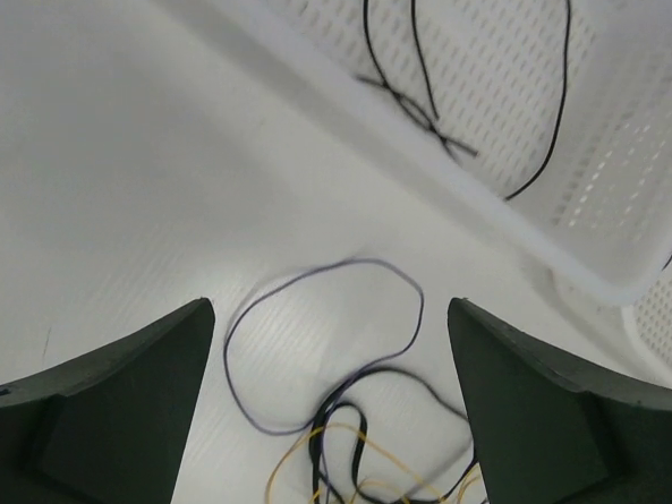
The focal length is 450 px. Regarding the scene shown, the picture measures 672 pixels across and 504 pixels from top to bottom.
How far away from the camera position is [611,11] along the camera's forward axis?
0.35m

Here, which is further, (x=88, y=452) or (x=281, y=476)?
(x=281, y=476)

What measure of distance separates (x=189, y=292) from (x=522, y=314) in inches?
10.95

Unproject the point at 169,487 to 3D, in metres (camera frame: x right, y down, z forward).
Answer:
(-0.042, 0.060, 0.110)

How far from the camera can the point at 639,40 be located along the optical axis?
0.34m

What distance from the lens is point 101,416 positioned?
78 millimetres

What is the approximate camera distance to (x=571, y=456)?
7.2cm

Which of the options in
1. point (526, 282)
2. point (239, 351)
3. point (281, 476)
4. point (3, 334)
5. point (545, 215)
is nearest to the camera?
point (3, 334)

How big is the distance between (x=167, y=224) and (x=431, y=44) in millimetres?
213

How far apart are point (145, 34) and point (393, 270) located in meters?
0.22

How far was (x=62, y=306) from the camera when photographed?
0.809 feet

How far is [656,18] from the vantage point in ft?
1.10

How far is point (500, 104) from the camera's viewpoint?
33.6 cm

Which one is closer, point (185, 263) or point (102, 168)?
point (102, 168)

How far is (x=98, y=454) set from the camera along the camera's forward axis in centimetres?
7.7

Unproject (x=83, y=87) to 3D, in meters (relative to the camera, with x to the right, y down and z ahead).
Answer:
(-0.135, -0.088, 0.236)

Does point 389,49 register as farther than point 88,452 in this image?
Yes

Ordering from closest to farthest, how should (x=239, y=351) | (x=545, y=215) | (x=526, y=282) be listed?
(x=239, y=351) → (x=545, y=215) → (x=526, y=282)

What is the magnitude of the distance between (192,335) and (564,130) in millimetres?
345

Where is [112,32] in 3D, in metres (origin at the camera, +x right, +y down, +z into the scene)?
(-0.120, -0.118, 0.238)

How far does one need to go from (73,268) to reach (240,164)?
0.11 metres

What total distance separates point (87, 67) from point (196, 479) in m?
0.26

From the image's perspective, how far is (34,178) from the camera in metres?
0.23
